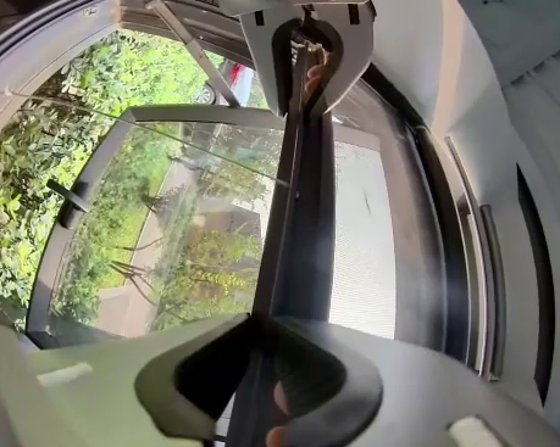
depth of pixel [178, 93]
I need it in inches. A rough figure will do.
36 inches

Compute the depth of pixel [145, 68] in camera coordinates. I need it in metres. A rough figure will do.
0.48 metres

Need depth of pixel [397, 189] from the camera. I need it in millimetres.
402 millimetres

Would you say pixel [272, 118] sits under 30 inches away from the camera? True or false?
true

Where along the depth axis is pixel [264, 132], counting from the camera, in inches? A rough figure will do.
17 inches

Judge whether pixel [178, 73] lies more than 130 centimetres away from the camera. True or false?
false

